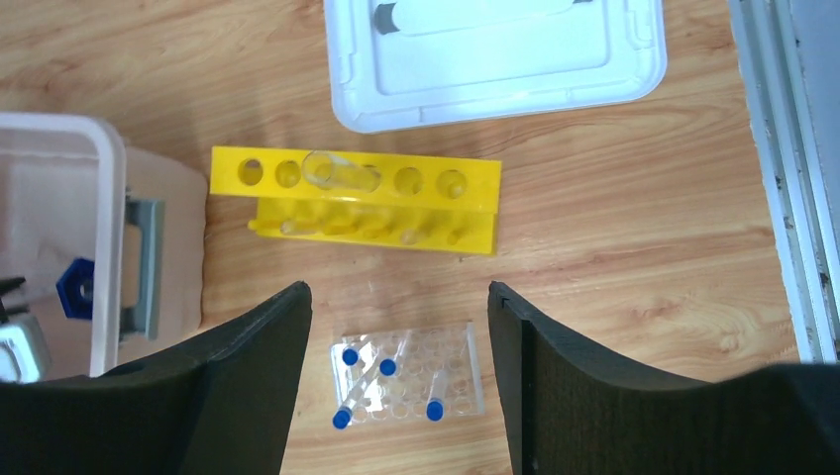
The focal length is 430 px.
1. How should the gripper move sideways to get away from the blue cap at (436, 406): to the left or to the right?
Left.
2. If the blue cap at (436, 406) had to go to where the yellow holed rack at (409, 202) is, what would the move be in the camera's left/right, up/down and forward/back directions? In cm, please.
2.0 centimetres to the left, then 15.7 centimetres up, then 1.1 centimetres back.
